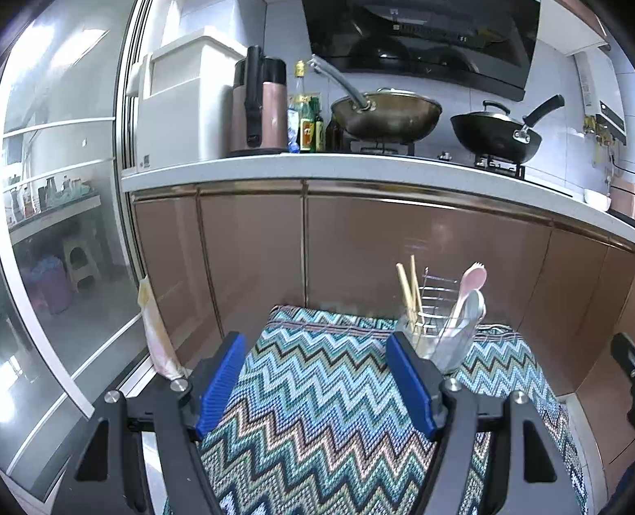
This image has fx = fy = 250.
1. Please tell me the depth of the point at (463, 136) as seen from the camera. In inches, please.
roughly 24 inches
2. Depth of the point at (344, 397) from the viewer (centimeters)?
roughly 34 centimeters
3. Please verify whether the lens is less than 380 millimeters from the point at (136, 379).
no
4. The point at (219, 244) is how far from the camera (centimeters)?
roughly 56 centimeters
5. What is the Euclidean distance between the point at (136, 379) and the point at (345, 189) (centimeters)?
roughly 110 centimeters
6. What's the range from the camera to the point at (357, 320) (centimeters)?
roughly 53 centimeters
